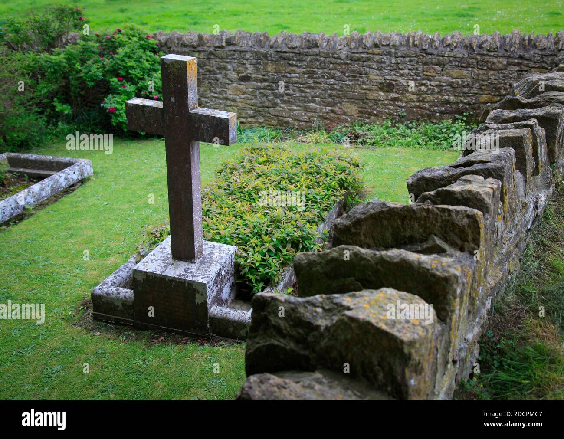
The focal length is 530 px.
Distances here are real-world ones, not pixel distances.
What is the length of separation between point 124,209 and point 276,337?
18.7ft

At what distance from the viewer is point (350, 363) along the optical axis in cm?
212

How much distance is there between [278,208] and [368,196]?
2354 millimetres

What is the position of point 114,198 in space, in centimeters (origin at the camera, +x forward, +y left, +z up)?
(802, 254, 33)

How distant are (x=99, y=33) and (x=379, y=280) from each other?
34.3 feet

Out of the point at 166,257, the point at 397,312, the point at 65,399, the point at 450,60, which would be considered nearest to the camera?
the point at 397,312

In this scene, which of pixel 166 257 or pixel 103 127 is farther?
pixel 103 127

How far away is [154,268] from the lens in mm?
4855

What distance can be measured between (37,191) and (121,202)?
1.20 meters

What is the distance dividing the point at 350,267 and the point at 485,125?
2.95m

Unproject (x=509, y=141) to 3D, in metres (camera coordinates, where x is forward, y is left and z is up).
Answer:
(4.10, -1.77, 0.61)

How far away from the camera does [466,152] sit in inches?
180

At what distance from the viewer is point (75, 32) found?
11.4 m

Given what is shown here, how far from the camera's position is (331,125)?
36.4 ft

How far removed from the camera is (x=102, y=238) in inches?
266

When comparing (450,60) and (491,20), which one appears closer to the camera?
(450,60)

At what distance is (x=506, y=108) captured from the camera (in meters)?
5.75

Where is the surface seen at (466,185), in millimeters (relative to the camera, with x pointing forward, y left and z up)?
(3191, -1117, 209)

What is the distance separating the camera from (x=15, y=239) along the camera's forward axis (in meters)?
6.70

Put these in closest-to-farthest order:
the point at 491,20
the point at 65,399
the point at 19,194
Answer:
the point at 65,399 < the point at 19,194 < the point at 491,20

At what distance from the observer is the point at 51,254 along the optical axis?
633 centimetres

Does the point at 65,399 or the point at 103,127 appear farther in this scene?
the point at 103,127
